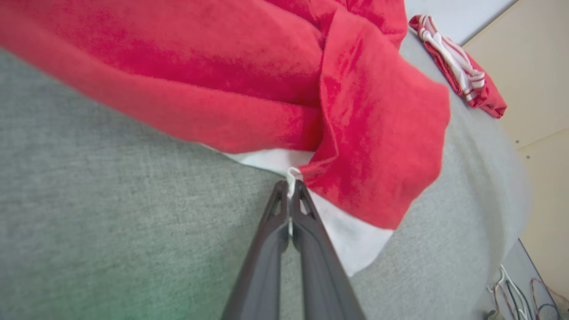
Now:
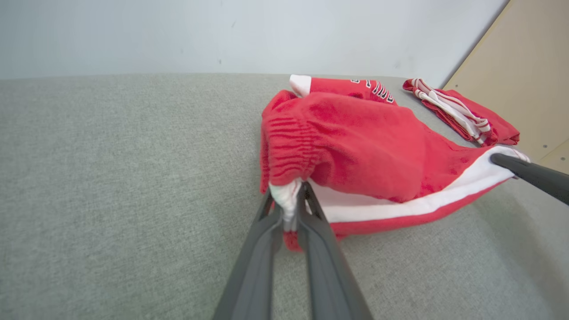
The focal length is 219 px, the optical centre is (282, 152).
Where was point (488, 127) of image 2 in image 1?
[482, 82]
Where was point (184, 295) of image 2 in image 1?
[44, 117]
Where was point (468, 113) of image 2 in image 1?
[467, 65]
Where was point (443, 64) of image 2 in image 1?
[453, 33]
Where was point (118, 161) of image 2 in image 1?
out of view
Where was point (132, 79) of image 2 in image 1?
out of view
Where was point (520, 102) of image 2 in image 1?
[511, 92]
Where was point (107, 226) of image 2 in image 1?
out of view
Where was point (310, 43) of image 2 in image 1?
out of view
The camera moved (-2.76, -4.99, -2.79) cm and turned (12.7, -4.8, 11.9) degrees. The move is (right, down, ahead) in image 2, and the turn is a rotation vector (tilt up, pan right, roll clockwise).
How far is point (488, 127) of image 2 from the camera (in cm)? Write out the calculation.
In image 1: (482, 82)
Lens distortion: too large to triangulate
Depth by eye ≈ 30.6 cm
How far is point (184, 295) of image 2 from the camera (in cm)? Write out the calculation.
In image 1: (44, 117)
Lens distortion: too large to triangulate
Depth by eye ≈ 10.7 cm
